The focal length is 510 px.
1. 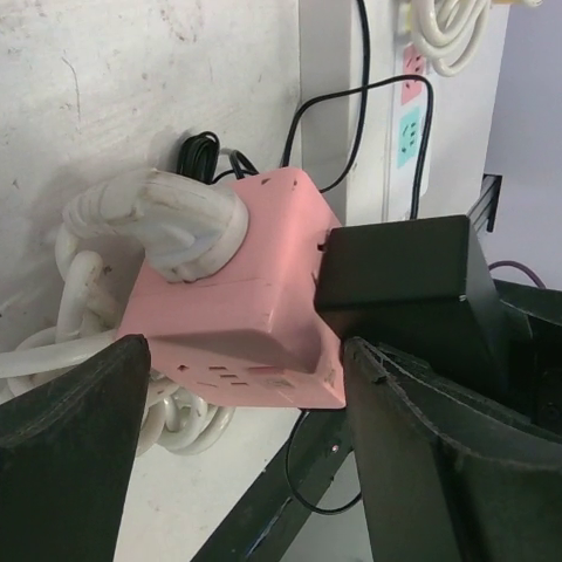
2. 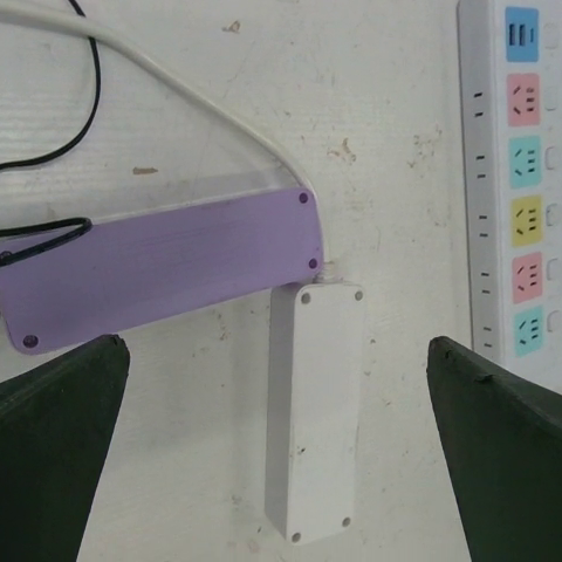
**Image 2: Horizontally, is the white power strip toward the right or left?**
right

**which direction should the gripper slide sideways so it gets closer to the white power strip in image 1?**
right

